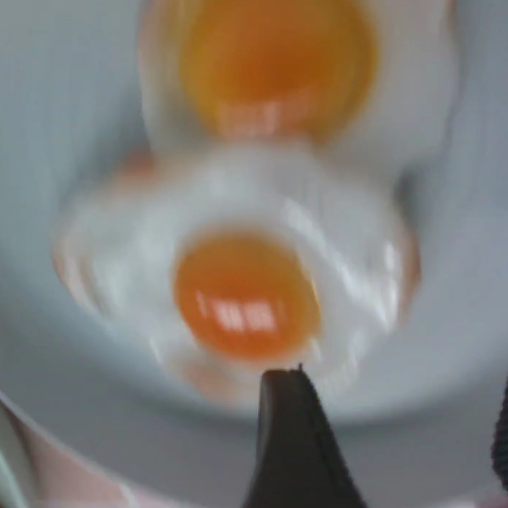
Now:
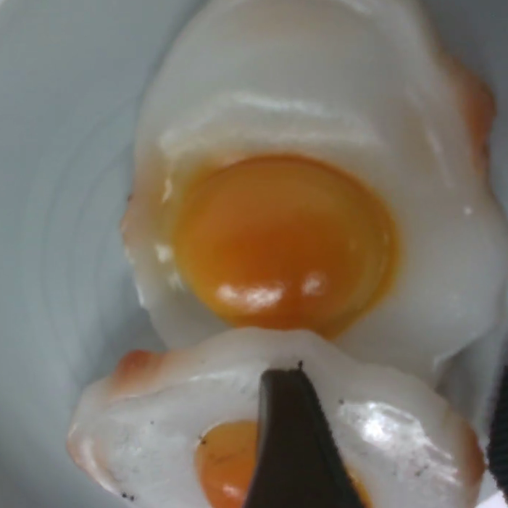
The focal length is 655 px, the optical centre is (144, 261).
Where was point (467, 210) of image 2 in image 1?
[441, 53]
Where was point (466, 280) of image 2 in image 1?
[433, 113]
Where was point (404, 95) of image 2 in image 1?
out of view
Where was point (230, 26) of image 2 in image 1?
out of view
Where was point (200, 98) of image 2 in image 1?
out of view
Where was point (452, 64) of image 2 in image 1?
out of view
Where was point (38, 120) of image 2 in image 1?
out of view
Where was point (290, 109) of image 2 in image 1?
out of view
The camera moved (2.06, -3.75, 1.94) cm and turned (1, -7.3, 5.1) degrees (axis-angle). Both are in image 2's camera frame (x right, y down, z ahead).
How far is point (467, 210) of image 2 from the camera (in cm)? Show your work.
Same point in image 1: (441, 53)
Lens distortion: small
Without the rotation = (441, 53) rotated by (-1, 7.3, -5.1) degrees = (525, 21)
Parallax in y = 21 - 210 = -189 px
Pixels from centre = 21 - 261 = -240 px
Depth = (focal length * move down - pixels from centre * move ahead) / parallax = (655 * (-3.75) - (-240) * 1.94) / (-189) = (-2456.25 - (-465.6)) / (-189) = -1990.65 / (-189) = 10.5 cm
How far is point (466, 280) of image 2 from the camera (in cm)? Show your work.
Same point in image 1: (433, 113)
Lens distortion: small
Without the rotation = (433, 113) rotated by (-1, 7.3, -5.1) degrees = (522, 85)
Parallax in y = 85 - 280 = -195 px
Pixels from centre = 85 - 261 = -176 px
Depth = (focal length * move down - pixels from centre * move ahead) / parallax = (655 * (-3.75) - (-176) * 1.94) / (-195) = (-2456.25 - (-341.44)) / (-195) = -2114.81 / (-195) = 10.8 cm
